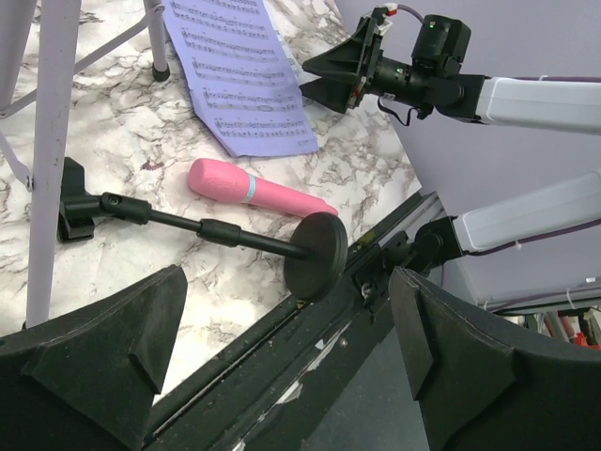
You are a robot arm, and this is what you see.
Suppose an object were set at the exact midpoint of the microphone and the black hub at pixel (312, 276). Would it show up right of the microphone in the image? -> yes
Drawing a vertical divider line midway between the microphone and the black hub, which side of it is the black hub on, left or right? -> right
